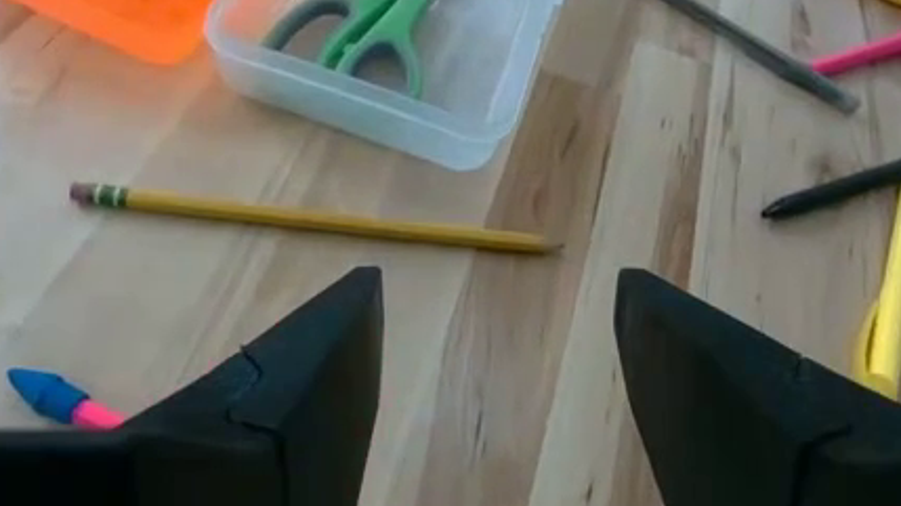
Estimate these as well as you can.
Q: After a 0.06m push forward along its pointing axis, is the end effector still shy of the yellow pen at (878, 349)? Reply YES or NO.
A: YES
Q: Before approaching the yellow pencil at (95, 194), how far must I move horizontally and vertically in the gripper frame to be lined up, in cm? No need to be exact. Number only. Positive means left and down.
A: (14, 3)
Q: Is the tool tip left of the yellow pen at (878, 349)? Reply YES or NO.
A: YES
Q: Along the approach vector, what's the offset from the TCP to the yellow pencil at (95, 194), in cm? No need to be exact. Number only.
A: 14
